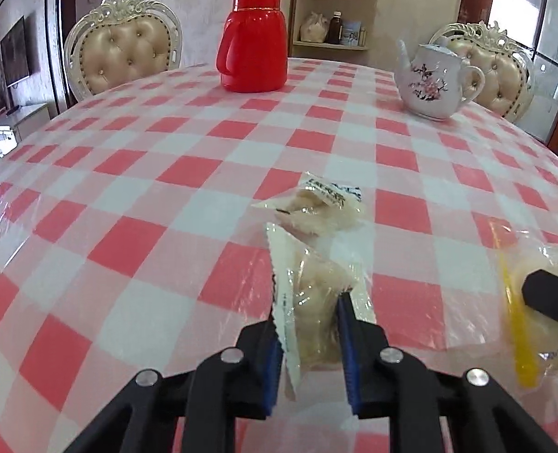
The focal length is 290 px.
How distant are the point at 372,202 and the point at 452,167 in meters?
0.170

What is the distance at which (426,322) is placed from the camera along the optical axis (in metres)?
0.165

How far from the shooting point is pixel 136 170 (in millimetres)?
299

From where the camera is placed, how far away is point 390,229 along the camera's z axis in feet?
0.766

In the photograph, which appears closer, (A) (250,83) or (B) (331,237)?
(B) (331,237)

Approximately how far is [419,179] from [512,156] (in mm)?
298

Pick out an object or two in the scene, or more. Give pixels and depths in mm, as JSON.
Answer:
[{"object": "desk", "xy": [129, 186], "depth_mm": 276}]

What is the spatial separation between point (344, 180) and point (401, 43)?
0.409 metres

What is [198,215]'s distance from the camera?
242 millimetres

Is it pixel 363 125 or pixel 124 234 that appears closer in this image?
pixel 124 234

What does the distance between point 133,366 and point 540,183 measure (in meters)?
0.579

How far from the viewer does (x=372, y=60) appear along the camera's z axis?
119.9cm

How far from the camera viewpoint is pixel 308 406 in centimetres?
12.9

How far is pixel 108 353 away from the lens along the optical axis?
0.472 ft

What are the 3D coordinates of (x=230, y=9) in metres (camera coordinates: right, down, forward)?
(-0.247, -0.961, 0.985)

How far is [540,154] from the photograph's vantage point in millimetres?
430

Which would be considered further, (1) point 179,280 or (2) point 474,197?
(2) point 474,197

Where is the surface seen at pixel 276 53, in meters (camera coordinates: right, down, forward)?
(-0.014, -0.333, 0.480)
